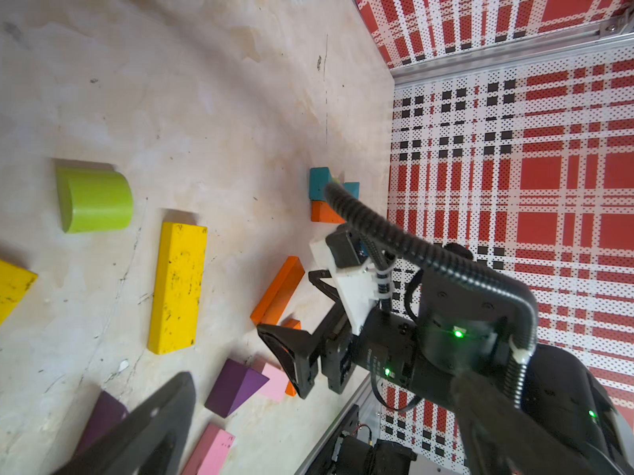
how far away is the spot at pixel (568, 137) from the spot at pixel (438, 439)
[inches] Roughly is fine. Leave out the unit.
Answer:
29
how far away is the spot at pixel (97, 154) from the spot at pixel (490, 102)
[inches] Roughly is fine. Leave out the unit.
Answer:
30
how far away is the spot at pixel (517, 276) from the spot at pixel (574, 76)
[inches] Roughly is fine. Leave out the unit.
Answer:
16
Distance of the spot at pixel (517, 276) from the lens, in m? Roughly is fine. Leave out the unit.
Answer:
0.60
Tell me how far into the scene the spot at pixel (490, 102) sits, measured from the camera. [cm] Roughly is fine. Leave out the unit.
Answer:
62
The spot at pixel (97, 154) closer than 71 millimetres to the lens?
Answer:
Nope
